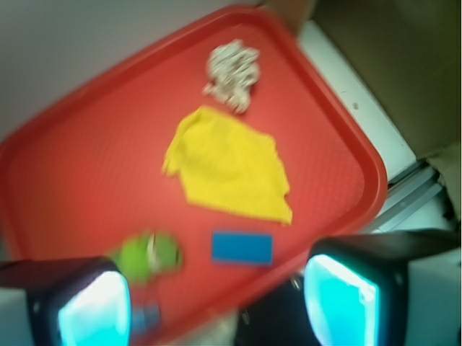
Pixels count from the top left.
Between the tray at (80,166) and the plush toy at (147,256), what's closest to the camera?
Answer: the plush toy
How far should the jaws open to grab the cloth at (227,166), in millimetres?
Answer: approximately 106 millimetres
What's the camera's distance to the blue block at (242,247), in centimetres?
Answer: approximately 26.4 centimetres
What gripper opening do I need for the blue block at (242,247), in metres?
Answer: approximately 0.033 metres
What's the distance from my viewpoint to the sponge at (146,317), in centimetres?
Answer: approximately 26.0 centimetres
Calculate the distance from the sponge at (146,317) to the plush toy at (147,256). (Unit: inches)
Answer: approximately 2.9 inches
